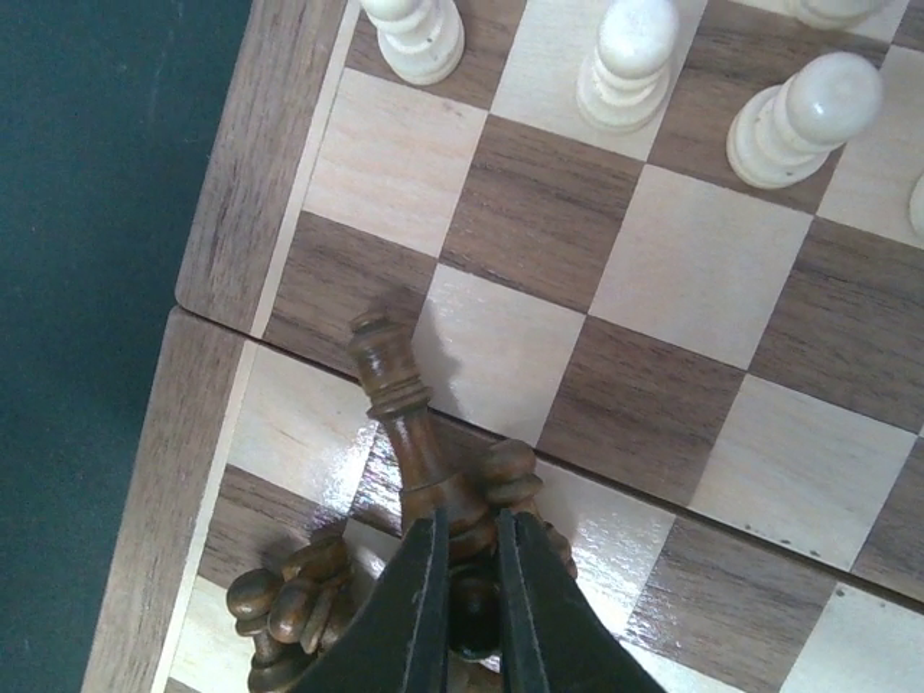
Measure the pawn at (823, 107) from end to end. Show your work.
Physical span ~ 2.6 cm
Edge pixels: (732, 168), (877, 72)
Apparent span = sqrt((877 - 732)**2 + (168 - 72)**2) = 174 px
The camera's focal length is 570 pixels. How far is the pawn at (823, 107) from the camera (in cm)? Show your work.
Distance from the camera = focal length * physical span / apparent span = 570 * 2.6 / 174 = 8.5 cm
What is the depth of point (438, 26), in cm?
9.6
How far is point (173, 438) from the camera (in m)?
0.128
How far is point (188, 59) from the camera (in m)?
0.144
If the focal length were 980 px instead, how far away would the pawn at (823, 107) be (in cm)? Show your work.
Distance from the camera = focal length * physical span / apparent span = 980 * 2.6 / 174 = 14.6 cm
